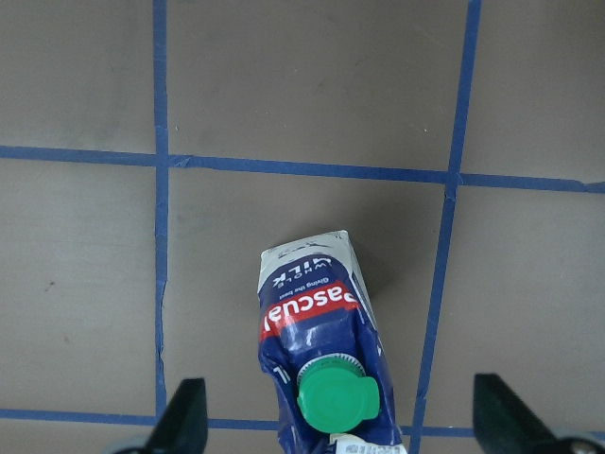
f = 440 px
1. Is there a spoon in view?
No, there is no spoon in view.
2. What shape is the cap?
Round, with a small tab
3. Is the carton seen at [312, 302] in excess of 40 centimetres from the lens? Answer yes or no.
No.
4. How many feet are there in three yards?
Nine feet
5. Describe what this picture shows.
A blue and white carton with a green cap is on a greyish surface marked with a grid of blue lines, with dark gripper tips at the bottom edge of the view.
